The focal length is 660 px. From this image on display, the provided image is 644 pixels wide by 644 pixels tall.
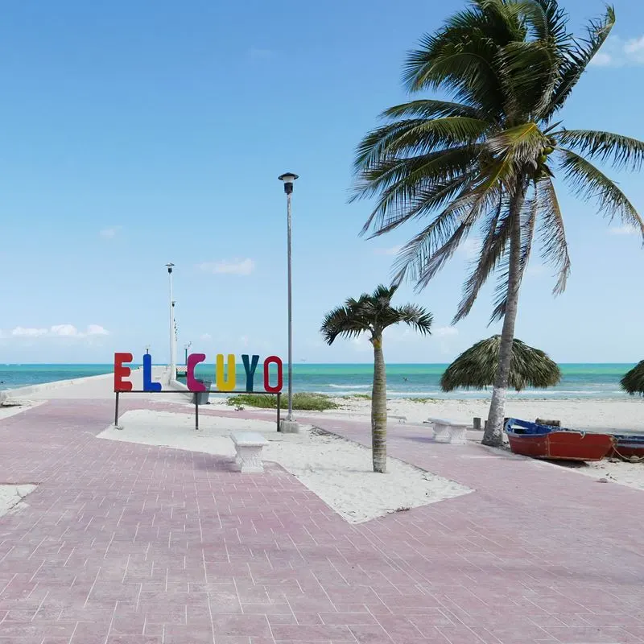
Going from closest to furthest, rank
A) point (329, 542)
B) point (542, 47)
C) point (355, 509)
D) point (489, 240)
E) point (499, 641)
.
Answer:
point (499, 641)
point (329, 542)
point (355, 509)
point (542, 47)
point (489, 240)

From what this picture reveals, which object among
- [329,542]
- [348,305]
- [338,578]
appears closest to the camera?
[338,578]

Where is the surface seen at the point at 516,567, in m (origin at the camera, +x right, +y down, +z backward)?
(1.75, 2.21, -6.00)

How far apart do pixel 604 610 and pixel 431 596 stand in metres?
1.28

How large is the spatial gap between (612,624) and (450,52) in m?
13.3

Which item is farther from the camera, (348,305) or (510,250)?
(510,250)

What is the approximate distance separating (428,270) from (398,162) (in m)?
2.73

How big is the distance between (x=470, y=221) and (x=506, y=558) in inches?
416

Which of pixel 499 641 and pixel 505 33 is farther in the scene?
pixel 505 33

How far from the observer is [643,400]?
43.0m

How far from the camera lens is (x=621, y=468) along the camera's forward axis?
44.5 feet

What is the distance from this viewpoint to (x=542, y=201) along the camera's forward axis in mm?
16297

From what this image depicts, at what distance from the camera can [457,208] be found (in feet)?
47.9

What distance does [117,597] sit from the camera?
4.90 m

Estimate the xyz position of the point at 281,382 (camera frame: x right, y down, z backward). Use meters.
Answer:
(-1.00, 1.50, -16.41)

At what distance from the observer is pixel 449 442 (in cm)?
1562

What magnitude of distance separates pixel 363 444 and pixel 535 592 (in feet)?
31.4

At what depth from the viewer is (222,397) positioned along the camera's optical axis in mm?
34938

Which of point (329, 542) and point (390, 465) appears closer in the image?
point (329, 542)

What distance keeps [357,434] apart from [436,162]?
7012 mm

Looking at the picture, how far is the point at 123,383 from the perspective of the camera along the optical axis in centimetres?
1611

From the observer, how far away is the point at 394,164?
16.3 metres

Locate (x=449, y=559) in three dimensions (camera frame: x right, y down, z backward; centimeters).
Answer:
(118, 220, -617)
